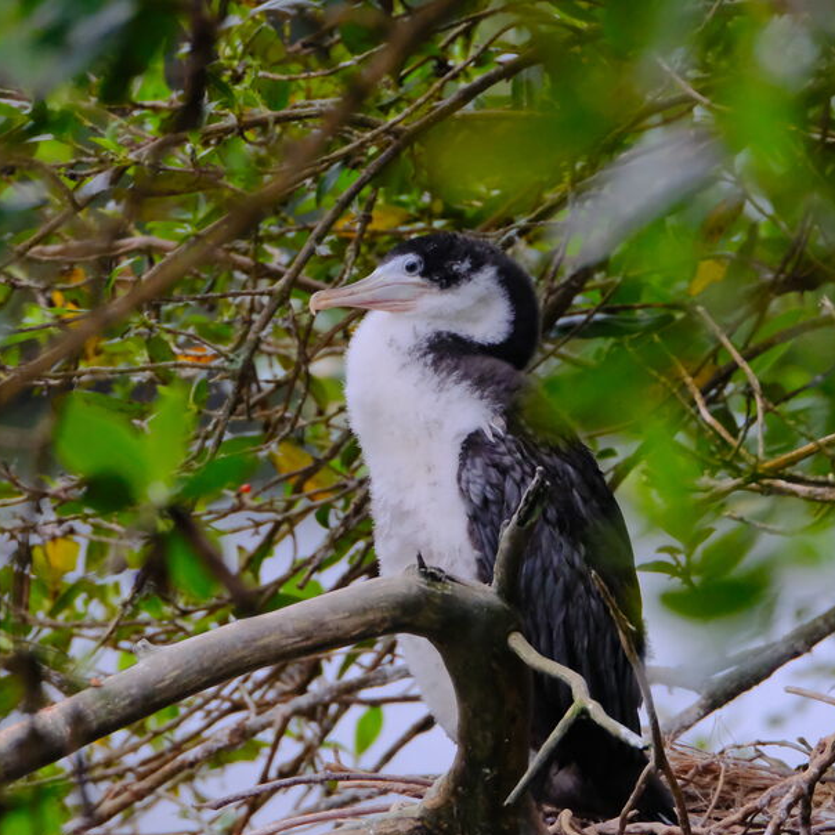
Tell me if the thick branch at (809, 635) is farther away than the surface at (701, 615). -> yes
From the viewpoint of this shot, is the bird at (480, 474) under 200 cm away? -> yes
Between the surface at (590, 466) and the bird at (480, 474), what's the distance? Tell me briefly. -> From the surface at (590, 466) to the bird at (480, 474) it is 109 mm.
